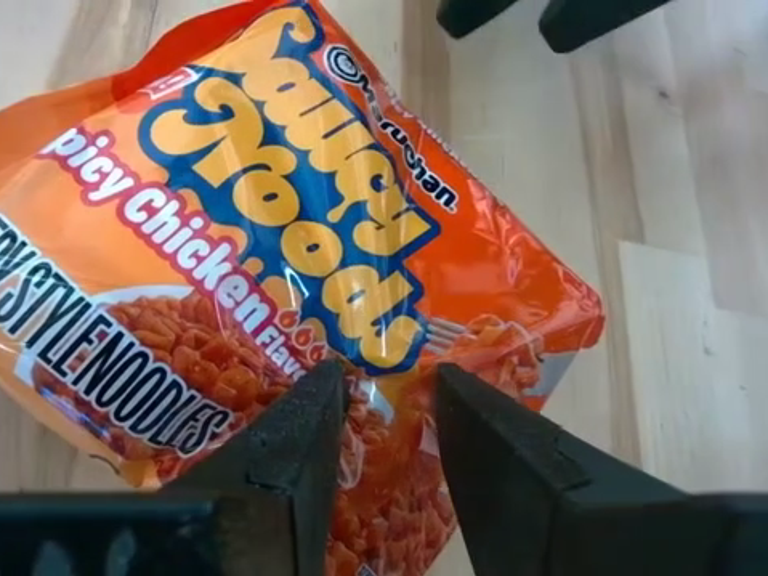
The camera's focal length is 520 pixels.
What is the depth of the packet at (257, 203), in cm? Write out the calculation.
Real span ≈ 10.2 cm
Endpoints: (77, 445), (366, 58)
Span in the image = √((366 − 77)² + (445 − 58)²) = 483 px
Depth = focal length × real span ÷ span in the image = 520 × 10.2 ÷ 483 = 11.0 cm
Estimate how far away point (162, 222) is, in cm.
10.3
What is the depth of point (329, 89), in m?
0.113
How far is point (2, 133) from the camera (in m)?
0.105
